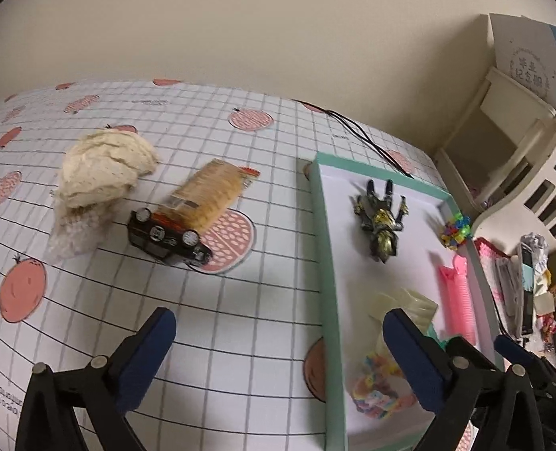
Q1. I'd like the distance from the camera to the spot at 280,29. Answer in a sentence.
A1. The estimated depth of the spot at 280,29 from the camera is 357 mm.

Q2. the camera and the spot at 336,333 less than 280 mm apart?
A2. Yes.

Q3. How much farther away does the spot at 429,118 sit than the spot at 174,88? Answer in a sentence.
A3. Behind the spot at 174,88, at a greater camera distance, sits the spot at 429,118, by 101 mm.

Q4. Please tell me whether the spot at 445,230 or the spot at 341,95 is farther from the camera. Answer in a sentence.
A4. Comparing the spot at 341,95 and the spot at 445,230, the more distant object is the spot at 341,95.

Q5. How much distance separates the camera from the spot at 436,79? Answer in a sentence.
A5. Seen from the camera, the spot at 436,79 lies at a depth of 382 mm.

